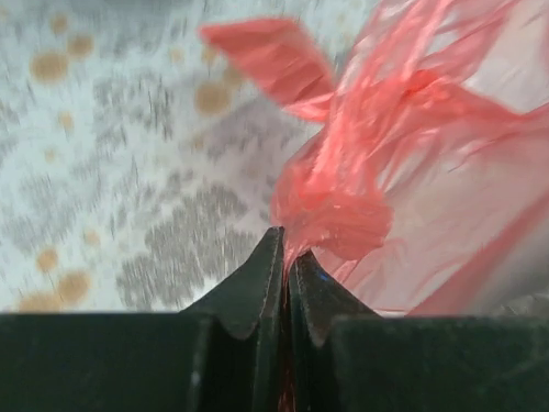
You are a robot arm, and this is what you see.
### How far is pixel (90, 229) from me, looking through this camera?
Depth: 0.44 m.

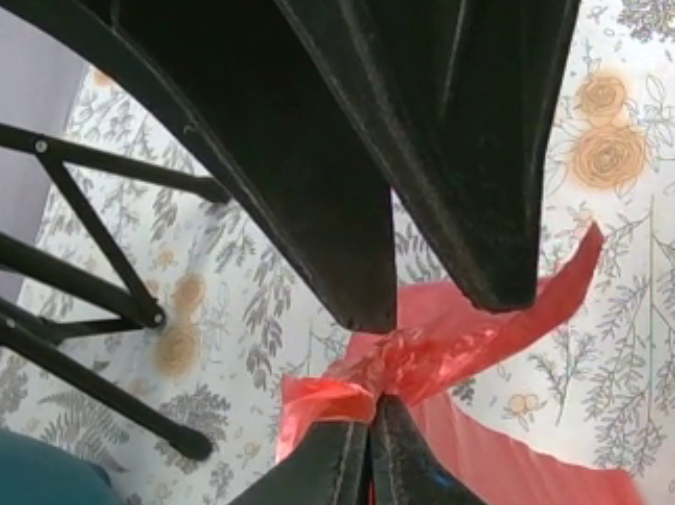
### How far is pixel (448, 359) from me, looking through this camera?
Depth: 0.16 m.

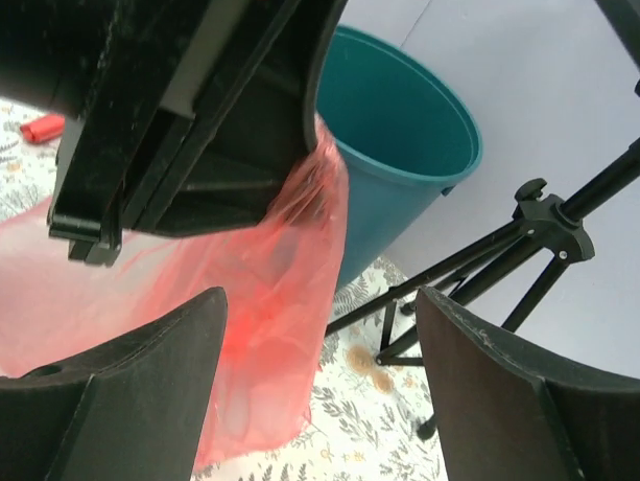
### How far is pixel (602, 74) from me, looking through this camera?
Depth: 0.42 m.

